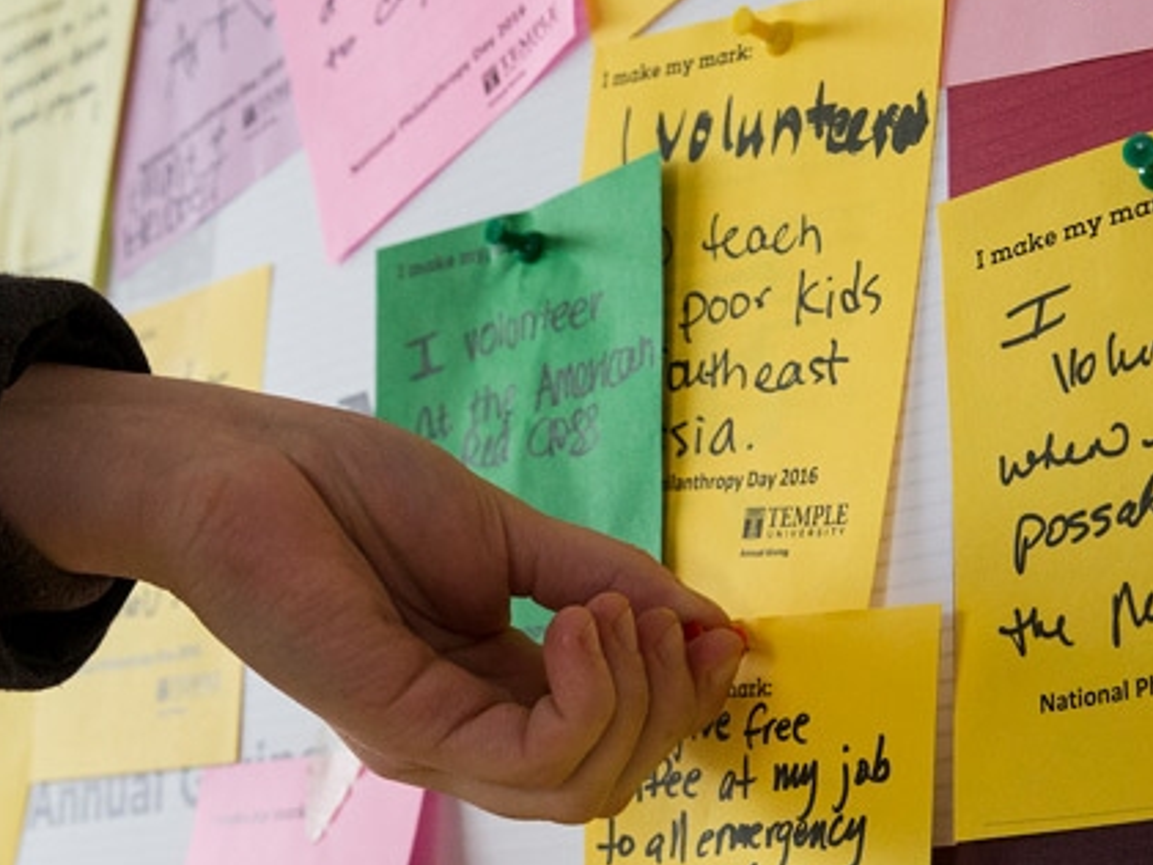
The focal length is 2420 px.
Of the green sticky note at column 539, row 355 and pixel column 487, row 569, the more distant from the viewpoint is the green sticky note at column 539, row 355.
The vector from pixel column 487, row 569 to the green sticky note at column 539, row 355 has a length of 3.7 inches.
The direct distance between pixel column 196, row 454 and pixel column 190, row 498 works out to 0.4 inches.
The distance from the camera to pixel column 399, row 729 is 18.8 inches.
Pixel column 196, row 454 sits 18.1 inches from the camera.
The distance between the camera and pixel column 190, row 498 comes out to 17.9 inches.
